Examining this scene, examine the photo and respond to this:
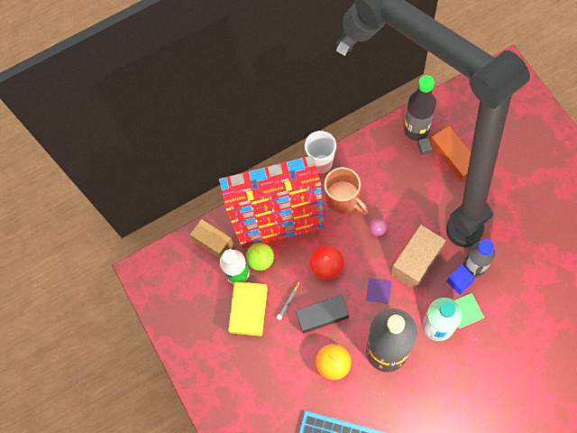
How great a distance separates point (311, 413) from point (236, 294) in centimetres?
29.7

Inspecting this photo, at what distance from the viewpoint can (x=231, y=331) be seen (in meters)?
1.738

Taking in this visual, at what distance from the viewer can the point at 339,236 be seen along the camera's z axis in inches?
71.75

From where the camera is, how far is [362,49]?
7.437 ft

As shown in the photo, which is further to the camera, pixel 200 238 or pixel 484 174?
pixel 200 238

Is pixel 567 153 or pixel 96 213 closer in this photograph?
pixel 567 153

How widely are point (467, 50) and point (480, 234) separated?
0.615 meters

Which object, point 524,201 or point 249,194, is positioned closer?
point 249,194

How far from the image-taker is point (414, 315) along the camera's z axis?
5.762 ft

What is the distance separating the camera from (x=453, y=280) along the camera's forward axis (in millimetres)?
1733

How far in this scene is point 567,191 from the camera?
5.983ft

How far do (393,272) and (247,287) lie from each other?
0.318 meters

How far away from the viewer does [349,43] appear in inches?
62.08

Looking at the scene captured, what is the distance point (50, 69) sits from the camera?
5.344ft

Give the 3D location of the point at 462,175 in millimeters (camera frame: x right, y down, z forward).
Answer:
(388, -92, 1818)

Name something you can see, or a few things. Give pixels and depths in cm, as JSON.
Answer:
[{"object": "block", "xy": [425, 146], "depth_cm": 185.2}]

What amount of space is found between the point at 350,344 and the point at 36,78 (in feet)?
2.788

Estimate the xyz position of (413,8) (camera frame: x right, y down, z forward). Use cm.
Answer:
(20.5, -34.1, 133.4)
